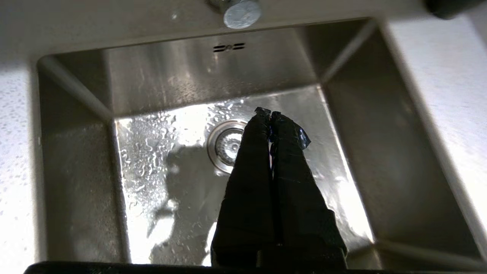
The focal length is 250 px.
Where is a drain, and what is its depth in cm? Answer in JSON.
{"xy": [225, 135], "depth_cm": 52.0}
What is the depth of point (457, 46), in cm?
39.0
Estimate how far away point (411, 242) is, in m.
0.419
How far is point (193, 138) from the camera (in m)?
0.503
